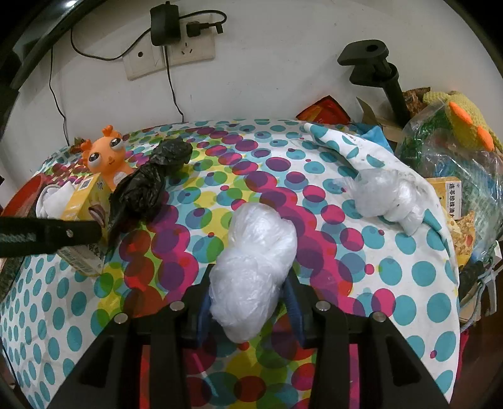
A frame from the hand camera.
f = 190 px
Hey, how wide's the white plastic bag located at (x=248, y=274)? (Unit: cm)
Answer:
3.6
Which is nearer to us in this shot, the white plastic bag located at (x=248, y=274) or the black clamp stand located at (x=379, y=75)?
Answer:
white plastic bag
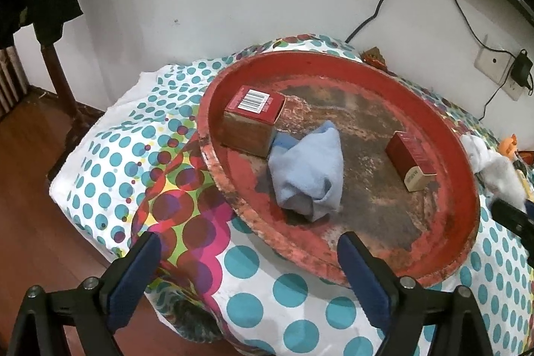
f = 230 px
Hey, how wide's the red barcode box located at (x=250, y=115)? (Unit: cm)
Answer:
4.3
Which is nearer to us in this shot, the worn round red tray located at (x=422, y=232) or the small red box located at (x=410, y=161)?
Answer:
worn round red tray
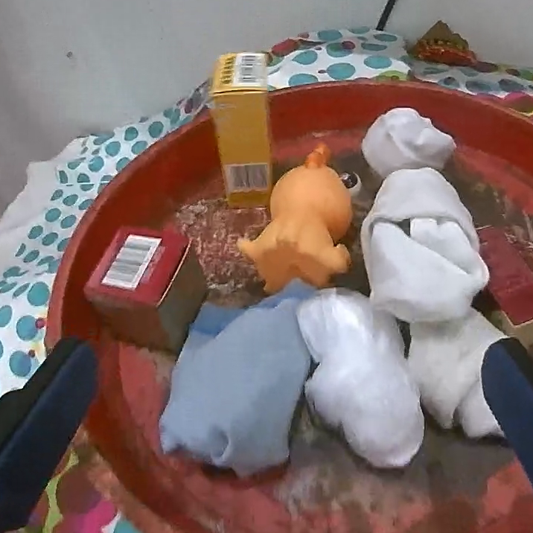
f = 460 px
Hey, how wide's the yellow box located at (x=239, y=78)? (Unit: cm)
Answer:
3.0
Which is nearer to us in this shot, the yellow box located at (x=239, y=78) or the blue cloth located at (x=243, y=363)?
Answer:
blue cloth
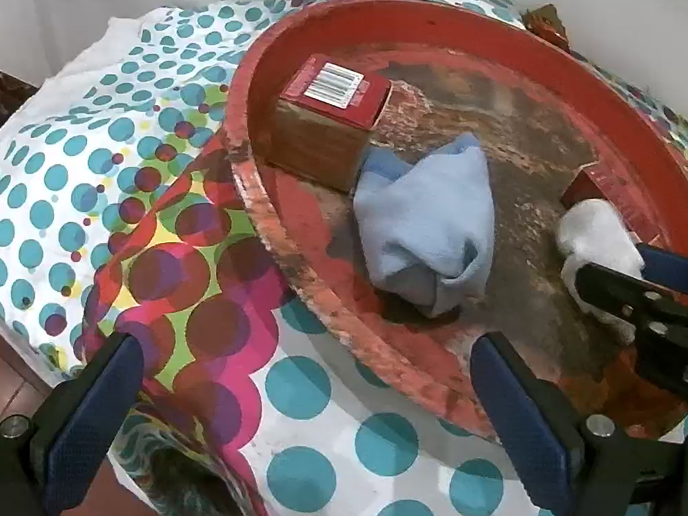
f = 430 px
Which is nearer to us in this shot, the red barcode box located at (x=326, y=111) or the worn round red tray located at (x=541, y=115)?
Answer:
red barcode box
